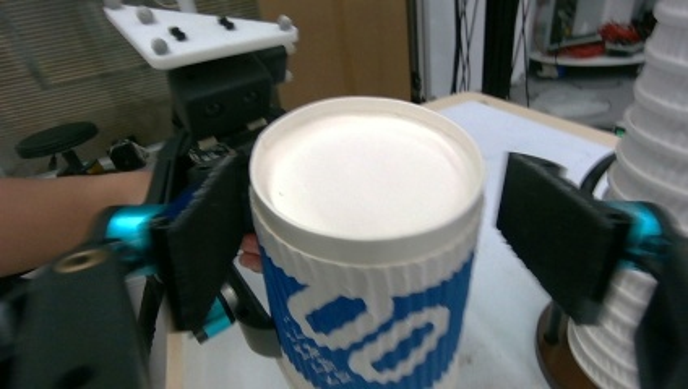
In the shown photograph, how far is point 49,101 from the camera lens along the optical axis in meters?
1.828

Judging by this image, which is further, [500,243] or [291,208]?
[500,243]

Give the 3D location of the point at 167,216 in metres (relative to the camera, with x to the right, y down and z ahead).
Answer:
(-0.034, 0.004, 0.069)

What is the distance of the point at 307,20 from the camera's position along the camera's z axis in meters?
1.727

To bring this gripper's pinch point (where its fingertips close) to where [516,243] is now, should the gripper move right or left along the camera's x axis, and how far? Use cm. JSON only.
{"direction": "right", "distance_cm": 3.7}

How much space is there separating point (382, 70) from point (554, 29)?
5.289 feet

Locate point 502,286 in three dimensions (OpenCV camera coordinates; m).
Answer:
(0.124, 0.073, 0.277)

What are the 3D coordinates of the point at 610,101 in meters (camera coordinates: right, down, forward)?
(1.572, -0.544, 2.061)

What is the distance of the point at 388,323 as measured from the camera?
80 millimetres

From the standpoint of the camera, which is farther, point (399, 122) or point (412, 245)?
point (399, 122)

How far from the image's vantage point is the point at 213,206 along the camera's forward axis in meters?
0.078

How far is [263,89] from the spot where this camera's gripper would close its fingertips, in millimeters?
100

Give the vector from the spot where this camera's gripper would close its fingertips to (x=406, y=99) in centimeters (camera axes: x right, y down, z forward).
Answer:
(35.5, -55.5, 194.5)

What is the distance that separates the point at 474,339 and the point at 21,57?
91.99 inches

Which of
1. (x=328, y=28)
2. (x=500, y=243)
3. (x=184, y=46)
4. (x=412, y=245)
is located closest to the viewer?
(x=412, y=245)

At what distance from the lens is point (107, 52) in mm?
1808

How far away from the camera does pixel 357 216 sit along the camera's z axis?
0.247ft

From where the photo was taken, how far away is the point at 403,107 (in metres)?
0.107

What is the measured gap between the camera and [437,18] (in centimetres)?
182.7

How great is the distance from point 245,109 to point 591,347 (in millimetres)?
226

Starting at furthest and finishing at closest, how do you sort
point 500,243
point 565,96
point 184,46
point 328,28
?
point 565,96 → point 328,28 → point 500,243 → point 184,46

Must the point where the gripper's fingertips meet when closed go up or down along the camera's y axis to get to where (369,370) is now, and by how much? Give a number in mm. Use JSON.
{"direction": "down", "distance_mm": 38}

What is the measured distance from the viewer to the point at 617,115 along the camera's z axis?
1894 mm

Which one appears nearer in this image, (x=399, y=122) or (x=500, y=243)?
(x=399, y=122)

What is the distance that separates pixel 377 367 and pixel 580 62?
2906 mm

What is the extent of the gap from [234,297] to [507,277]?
23.7cm
